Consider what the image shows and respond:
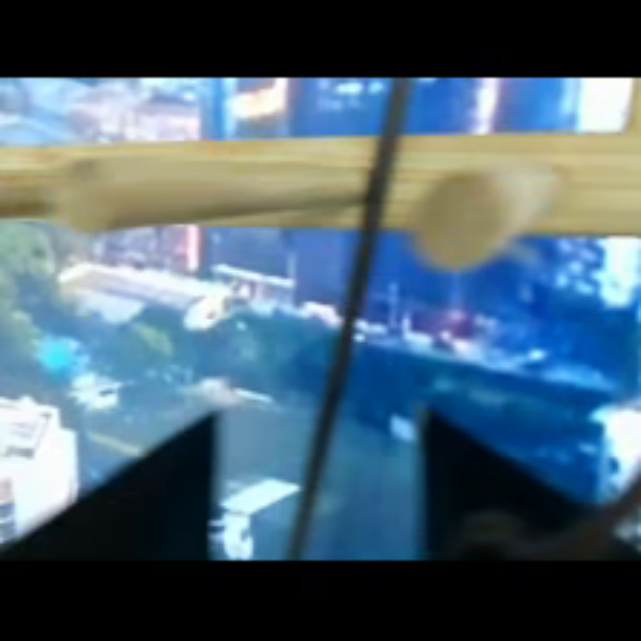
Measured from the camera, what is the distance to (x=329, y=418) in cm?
17.2

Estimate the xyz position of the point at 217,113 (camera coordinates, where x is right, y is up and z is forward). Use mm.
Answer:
(-25, 50, 167)

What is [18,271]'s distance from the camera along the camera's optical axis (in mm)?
200

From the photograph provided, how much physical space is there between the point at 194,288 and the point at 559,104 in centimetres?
9.6

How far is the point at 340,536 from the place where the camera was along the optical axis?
17.8 centimetres

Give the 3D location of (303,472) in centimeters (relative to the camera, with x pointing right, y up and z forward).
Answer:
(-0.4, -4.0, 17.9)

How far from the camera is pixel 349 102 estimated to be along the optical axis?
0.15 meters

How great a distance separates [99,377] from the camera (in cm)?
19.7

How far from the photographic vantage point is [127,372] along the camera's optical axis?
19.3 centimetres

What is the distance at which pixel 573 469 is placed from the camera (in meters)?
0.15

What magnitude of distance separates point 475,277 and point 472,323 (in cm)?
1.0

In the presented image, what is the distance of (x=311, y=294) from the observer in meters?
0.17

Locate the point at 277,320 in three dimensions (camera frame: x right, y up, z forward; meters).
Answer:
(-0.011, 0.000, 0.172)

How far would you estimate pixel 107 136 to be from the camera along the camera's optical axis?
0.18 m

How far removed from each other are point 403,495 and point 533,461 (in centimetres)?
3.3

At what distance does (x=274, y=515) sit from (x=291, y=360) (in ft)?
0.14

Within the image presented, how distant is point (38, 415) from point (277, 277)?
93 mm

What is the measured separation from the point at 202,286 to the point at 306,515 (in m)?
0.07
